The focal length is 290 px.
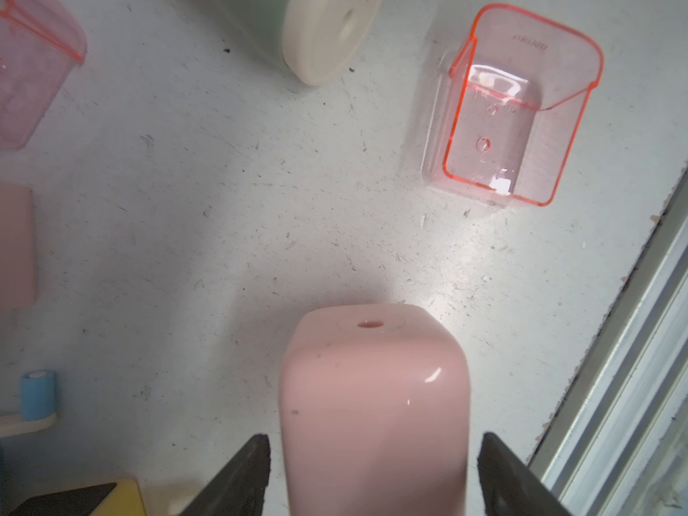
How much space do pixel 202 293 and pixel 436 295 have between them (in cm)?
12.1

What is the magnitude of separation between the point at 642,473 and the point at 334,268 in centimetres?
21.5

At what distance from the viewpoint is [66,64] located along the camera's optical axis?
14.3 cm

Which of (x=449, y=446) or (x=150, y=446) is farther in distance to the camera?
(x=150, y=446)

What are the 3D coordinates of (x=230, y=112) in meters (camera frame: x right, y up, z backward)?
(-0.053, 0.064, -0.144)

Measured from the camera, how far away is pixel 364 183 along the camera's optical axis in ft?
0.482

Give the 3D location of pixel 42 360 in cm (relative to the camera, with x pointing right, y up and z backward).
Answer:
(-15.0, -4.8, -15.0)

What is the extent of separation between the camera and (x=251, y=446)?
0.081 m

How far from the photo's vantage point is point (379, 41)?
0.143m

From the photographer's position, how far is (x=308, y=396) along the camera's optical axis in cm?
7.6

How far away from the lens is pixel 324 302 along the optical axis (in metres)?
0.150

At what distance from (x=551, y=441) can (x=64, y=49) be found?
1.010 ft

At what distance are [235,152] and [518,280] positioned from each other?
15.8 centimetres

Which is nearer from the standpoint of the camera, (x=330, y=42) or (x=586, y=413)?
(x=330, y=42)

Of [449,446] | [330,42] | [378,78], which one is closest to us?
[449,446]

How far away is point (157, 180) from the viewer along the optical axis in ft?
0.479

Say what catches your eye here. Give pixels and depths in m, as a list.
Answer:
- pink sharpener (373, 393): 0.076 m

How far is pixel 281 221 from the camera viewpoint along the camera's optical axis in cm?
14.8
